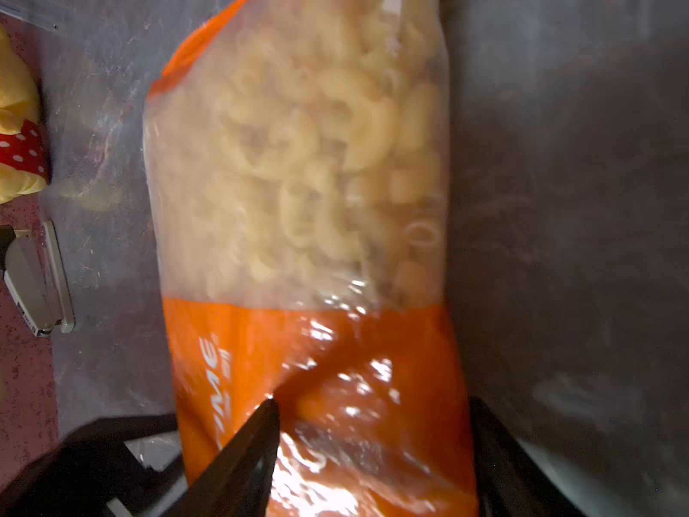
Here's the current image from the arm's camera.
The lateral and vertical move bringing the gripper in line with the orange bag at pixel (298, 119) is 17 mm to the left and 82 mm up.
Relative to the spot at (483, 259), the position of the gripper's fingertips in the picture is lower.
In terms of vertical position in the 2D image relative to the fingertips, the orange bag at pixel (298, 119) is further up.
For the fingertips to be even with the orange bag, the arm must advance 26 mm.
